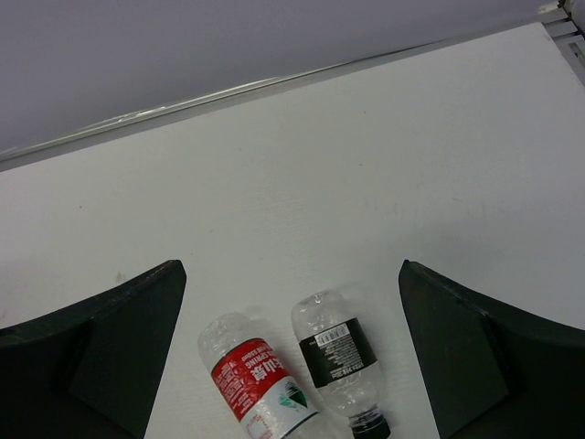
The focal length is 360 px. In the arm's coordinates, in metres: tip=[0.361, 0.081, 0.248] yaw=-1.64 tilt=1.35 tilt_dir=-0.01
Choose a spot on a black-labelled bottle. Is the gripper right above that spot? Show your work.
Black-labelled bottle: pixel (336, 352)
Going straight down, the gripper lands at: (351, 341)
Gap right in the image ~ -0.013 m
Gap up in the image ~ -0.010 m
Image right, in the arm's axes = (cos(yaw), sin(yaw)) = (cos(-1.64), sin(-1.64)) = (-0.069, -0.998)
Image up, in the arm's axes = (-sin(yaw), cos(yaw)) = (0.998, -0.069)
Move = gap right * image right + gap up * image up = -0.013 * (-0.069, -0.998) + (-0.010) * (0.998, -0.069) = (-0.009, 0.014) m
Target = tip + move = (0.361, 0.081) + (-0.009, 0.014) = (0.352, 0.095) m
Distance to move = sqrt((-0.009)**2 + 0.014**2) = 0.017 m
Lined up (within 0.02 m)? 0.017 < 0.02, so yes
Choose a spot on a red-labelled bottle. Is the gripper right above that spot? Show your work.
Red-labelled bottle: pixel (261, 385)
Going straight down, the gripper lands at: (351, 341)
Gap right in the image ~ -0.081 m
Gap up in the image ~ -0.035 m
Image right, in the arm's axes = (cos(yaw), sin(yaw)) = (cos(-1.64), sin(-1.64)) = (-0.069, -0.998)
Image up, in the arm's axes = (-sin(yaw), cos(yaw)) = (0.998, -0.069)
Move = gap right * image right + gap up * image up = -0.081 * (-0.069, -0.998) + (-0.035) * (0.998, -0.069) = (-0.029, 0.083) m
Target = tip + move = (0.361, 0.081) + (-0.029, 0.083) = (0.332, 0.164) m
Distance to move = sqrt((-0.029)**2 + 0.083**2) = 0.088 m
Lined up (within 0.02 m)? 0.088 >= 0.02, so no
